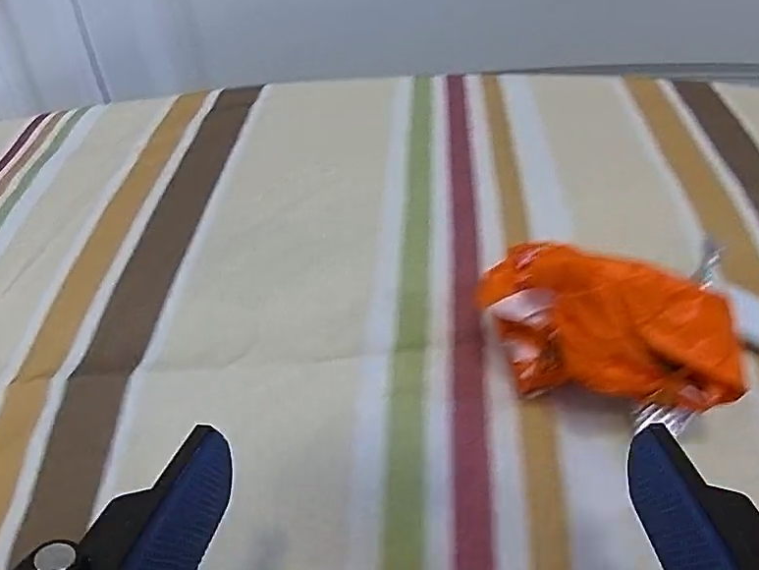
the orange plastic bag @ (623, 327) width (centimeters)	4
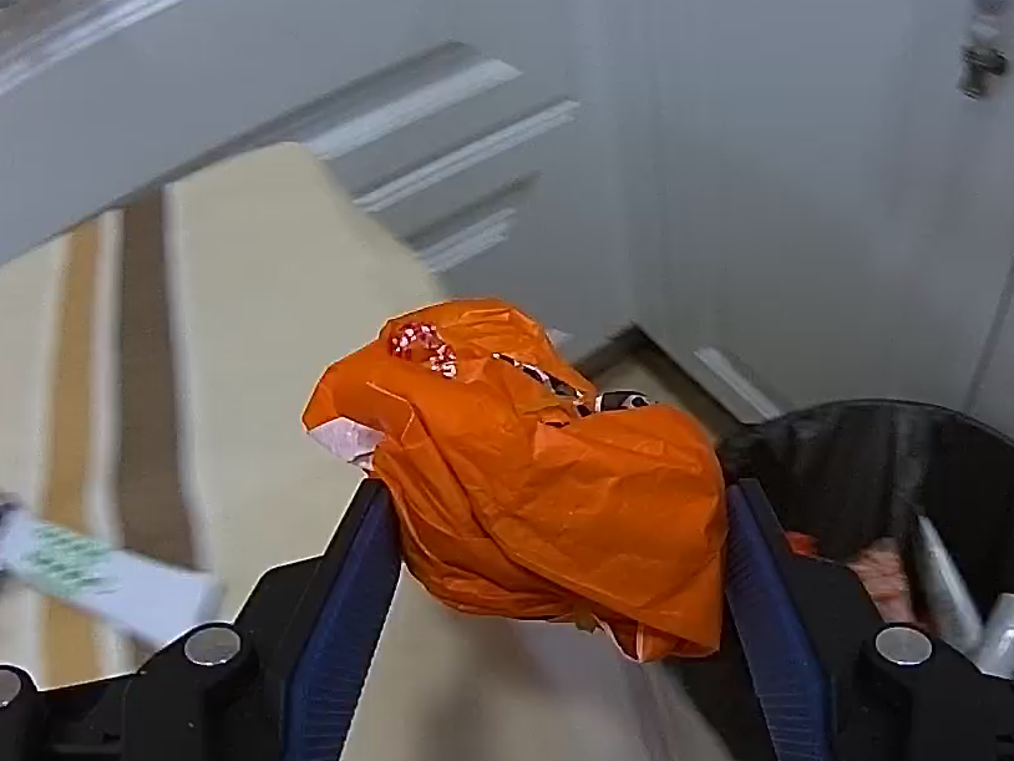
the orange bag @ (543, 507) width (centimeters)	4
